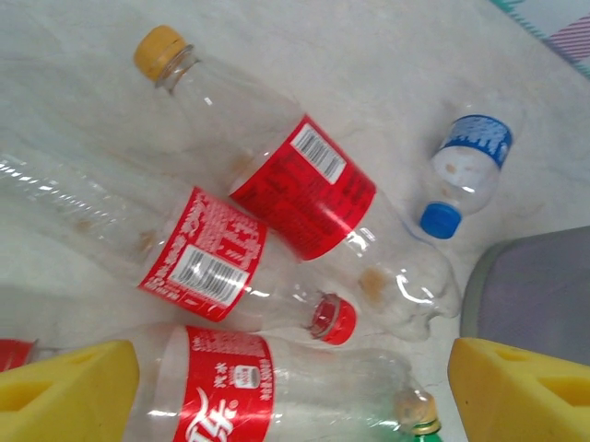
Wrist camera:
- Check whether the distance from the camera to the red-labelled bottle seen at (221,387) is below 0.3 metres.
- Yep
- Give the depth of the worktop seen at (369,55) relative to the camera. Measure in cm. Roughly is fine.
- About 33 centimetres
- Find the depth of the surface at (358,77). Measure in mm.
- About 324 millimetres
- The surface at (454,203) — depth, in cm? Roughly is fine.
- About 32 centimetres
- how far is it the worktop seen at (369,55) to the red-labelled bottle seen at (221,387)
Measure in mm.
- About 305 millimetres
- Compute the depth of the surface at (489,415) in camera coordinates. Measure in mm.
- About 76 millimetres
